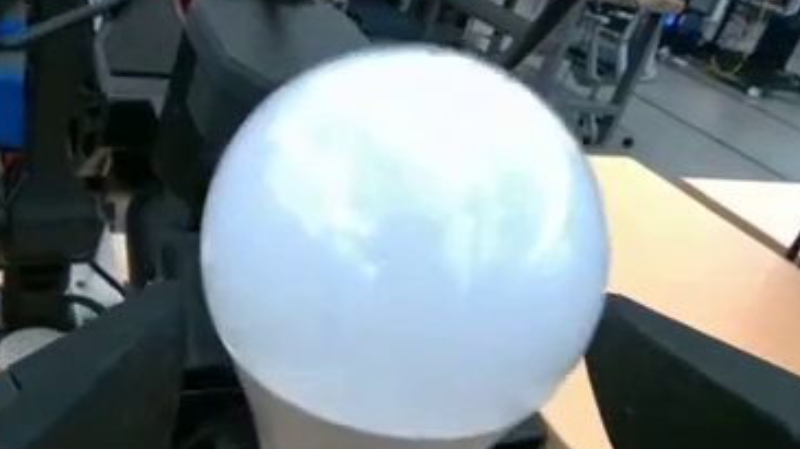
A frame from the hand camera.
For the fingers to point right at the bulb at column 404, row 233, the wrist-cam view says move up.
